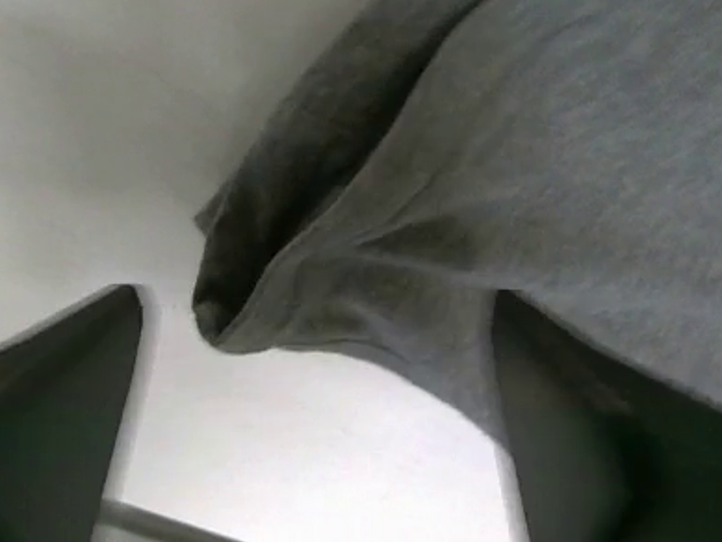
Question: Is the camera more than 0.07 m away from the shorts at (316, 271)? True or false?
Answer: true

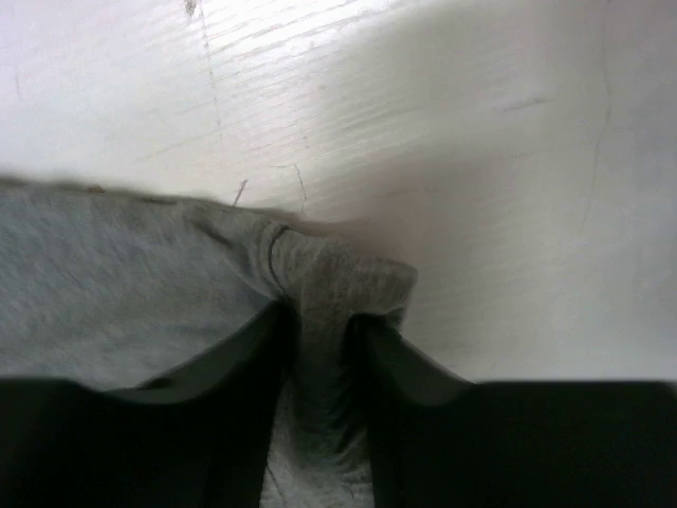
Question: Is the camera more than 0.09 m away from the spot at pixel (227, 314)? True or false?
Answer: true

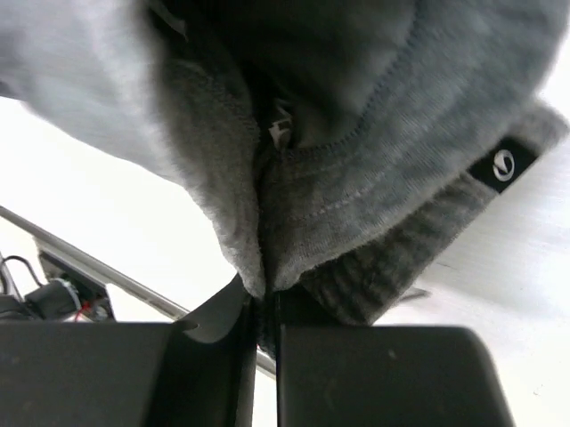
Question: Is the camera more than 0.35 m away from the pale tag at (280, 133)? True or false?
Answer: false

